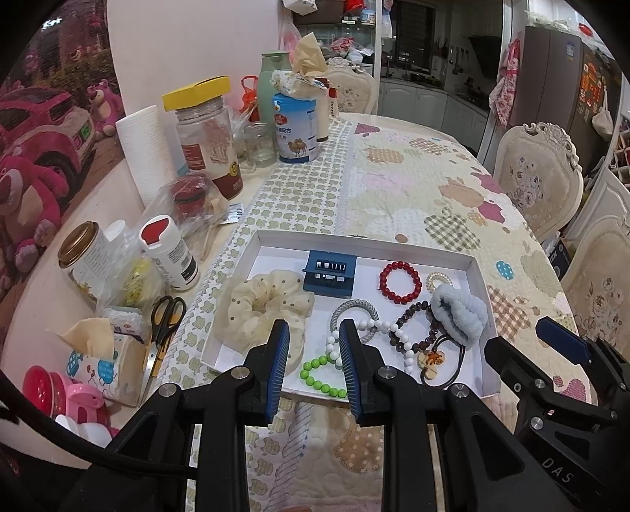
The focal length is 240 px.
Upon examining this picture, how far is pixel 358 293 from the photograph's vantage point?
1.025 feet

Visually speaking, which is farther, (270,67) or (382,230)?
(270,67)

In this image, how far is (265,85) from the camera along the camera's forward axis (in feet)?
1.710

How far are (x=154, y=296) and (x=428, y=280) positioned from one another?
39.7 cm

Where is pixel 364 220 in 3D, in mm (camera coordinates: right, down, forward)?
(85, -77, 411)

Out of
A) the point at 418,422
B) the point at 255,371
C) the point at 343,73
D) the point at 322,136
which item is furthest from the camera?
the point at 343,73

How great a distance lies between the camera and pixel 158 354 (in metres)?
0.256

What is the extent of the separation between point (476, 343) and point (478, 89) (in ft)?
10.897

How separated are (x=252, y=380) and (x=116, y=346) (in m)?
0.271

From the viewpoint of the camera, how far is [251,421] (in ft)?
0.215

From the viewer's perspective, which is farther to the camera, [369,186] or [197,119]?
[369,186]

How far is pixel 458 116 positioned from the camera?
2.154 metres

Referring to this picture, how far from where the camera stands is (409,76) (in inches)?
99.20

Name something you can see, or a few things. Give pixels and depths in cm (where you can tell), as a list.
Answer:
- charm hair tie (431,360)
- camel-print tin (295,130): 49.2 cm
- pale blue scrunchie (459,311): 24.8 cm
- tissue box (110,366)
- cream scrunchie (264,311): 26.7 cm
- white tray (366,240): 33.5 cm

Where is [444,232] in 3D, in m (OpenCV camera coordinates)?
(0.235, -0.059, 0.393)

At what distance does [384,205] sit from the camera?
17.33 inches

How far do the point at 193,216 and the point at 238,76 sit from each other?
604mm

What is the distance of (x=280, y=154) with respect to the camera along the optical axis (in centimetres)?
55.7
